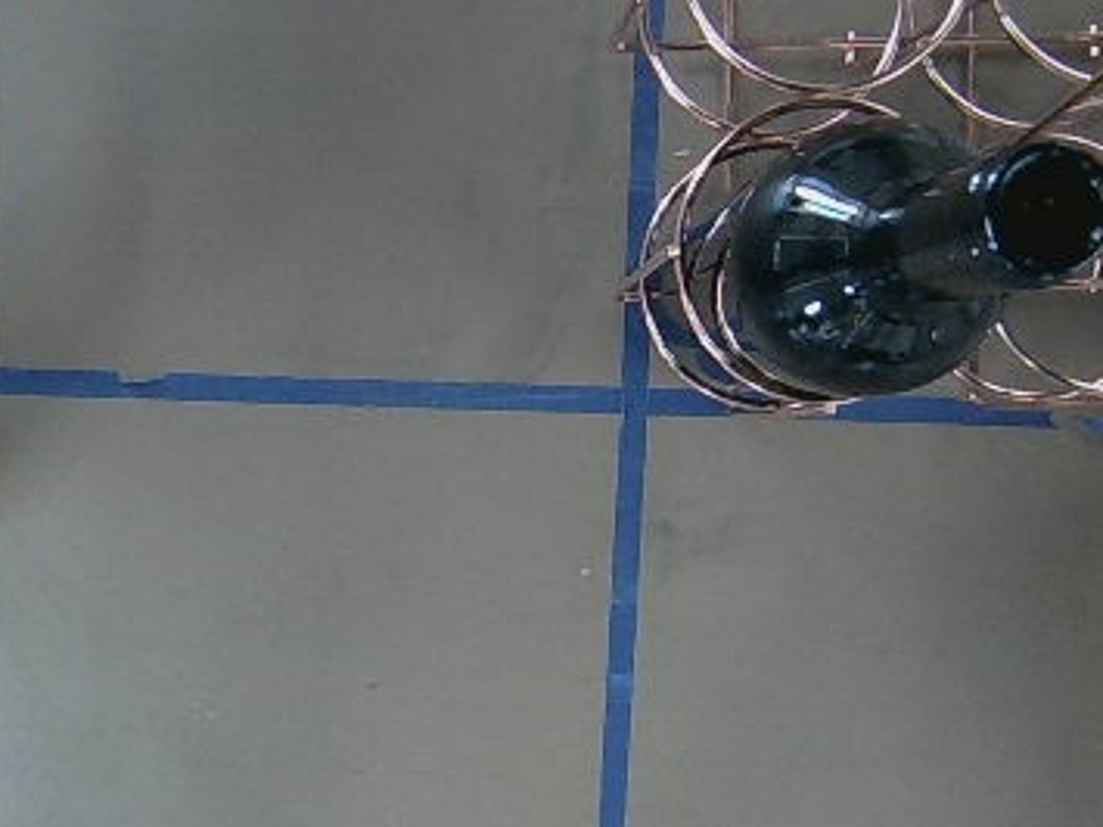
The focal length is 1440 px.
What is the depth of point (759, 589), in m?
0.534
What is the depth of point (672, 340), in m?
0.504
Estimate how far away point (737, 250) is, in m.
0.375
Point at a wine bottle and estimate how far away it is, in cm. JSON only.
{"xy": [883, 240], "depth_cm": 33.5}
